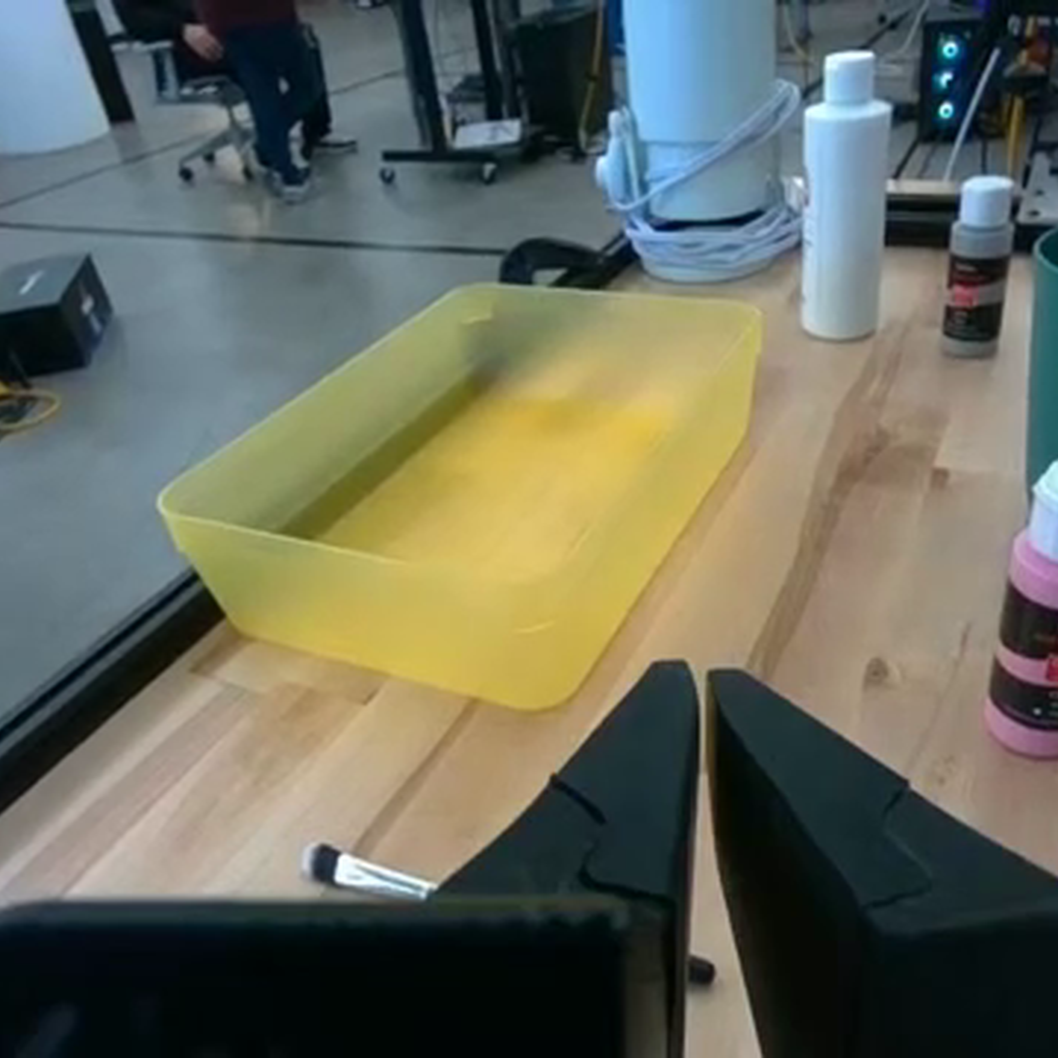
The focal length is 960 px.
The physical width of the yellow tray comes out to 10.2in.
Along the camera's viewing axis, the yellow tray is 18.3in out.
